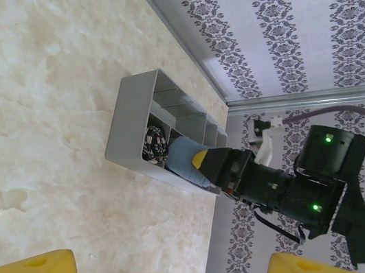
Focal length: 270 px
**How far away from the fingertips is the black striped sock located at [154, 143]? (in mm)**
337

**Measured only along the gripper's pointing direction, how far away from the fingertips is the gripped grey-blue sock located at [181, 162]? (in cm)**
34.2

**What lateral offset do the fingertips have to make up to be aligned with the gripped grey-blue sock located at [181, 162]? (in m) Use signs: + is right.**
+0.016

